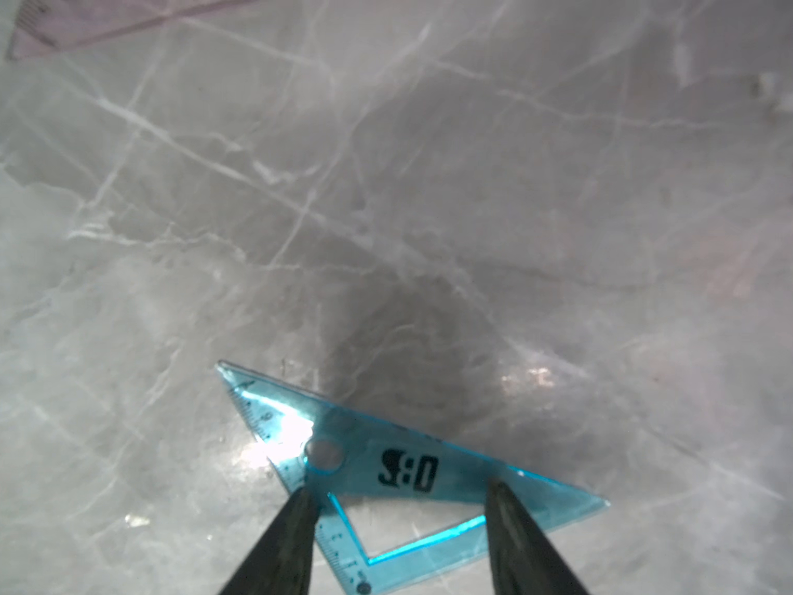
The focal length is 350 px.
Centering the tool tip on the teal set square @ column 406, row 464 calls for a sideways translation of 0.3 cm to the right.
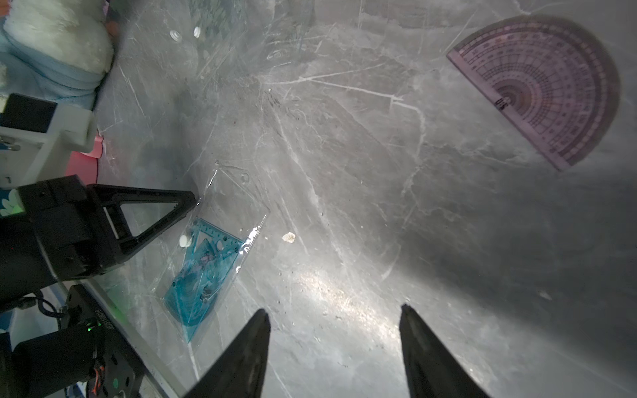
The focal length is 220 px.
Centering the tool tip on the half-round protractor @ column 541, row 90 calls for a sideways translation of 12.8 cm to the right.
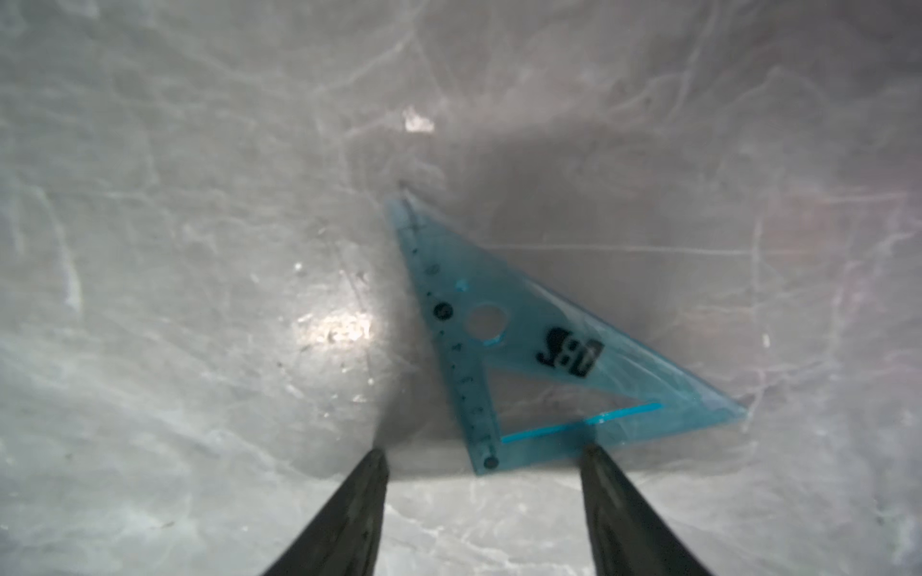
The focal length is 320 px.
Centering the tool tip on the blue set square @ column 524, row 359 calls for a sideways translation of 1.1 cm to the right.
